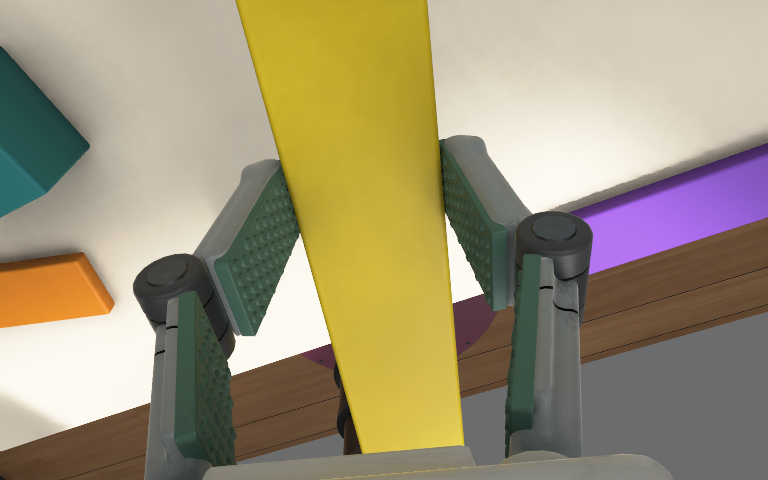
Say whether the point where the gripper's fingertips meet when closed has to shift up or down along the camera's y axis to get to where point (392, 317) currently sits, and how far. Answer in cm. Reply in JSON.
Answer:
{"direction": "down", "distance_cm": 3.8}

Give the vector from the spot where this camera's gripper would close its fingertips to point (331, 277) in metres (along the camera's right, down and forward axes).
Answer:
(-0.012, 0.024, 0.017)

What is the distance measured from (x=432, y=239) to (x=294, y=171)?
47 mm

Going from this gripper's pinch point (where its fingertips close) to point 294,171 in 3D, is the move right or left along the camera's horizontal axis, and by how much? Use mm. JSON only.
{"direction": "left", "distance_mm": 20}

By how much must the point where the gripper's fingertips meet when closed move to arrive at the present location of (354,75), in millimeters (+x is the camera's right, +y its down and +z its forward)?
(-2, -30, -22)

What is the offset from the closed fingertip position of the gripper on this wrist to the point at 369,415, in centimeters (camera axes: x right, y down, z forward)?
(-0.1, 8.3, 6.0)

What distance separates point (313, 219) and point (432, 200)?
36mm

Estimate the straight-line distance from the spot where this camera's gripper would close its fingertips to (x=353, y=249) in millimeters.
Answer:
18

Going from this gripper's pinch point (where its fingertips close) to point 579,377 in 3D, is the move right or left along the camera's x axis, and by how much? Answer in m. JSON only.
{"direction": "right", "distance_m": 0.039}

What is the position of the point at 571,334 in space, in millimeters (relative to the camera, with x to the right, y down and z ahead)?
(35, 18, 100)

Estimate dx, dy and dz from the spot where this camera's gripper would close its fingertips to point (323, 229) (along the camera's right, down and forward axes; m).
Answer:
(-0.013, 0.008, 0.006)

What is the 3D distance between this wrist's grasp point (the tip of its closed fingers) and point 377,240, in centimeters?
1.5

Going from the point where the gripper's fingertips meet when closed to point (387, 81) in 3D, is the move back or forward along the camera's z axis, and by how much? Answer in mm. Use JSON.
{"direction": "back", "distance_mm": 21}

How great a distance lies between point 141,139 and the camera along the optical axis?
0.941 ft

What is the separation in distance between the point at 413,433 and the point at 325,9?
170 millimetres

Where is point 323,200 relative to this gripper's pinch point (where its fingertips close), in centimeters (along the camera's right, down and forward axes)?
(-1.3, 0.0, 0.0)

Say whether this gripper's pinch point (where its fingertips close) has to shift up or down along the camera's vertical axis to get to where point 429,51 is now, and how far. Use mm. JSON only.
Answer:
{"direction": "up", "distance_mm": 35}

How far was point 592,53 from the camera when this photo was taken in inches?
10.38

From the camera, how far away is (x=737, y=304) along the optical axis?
1426mm

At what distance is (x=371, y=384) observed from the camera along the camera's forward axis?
0.677 feet
